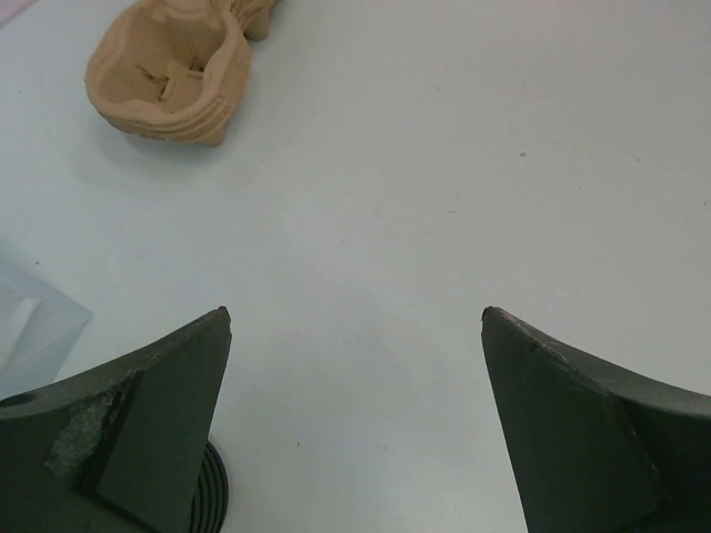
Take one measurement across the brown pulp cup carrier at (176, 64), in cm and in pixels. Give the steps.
Physical size ~ 10.9 cm
Edges: (95, 53), (248, 74)
Size in pixels = sqrt((248 - 95)**2 + (74 - 53)**2) = 154 px
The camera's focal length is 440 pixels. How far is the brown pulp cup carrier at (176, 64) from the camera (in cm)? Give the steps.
Depth = focal length * physical size / size in pixels = 440 * 10.9 / 154 = 31.1 cm
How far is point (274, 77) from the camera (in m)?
0.362
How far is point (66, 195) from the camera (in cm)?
35.1
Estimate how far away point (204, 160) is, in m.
0.346
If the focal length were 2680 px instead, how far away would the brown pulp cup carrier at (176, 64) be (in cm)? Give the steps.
Depth = focal length * physical size / size in pixels = 2680 * 10.9 / 154 = 189.7 cm
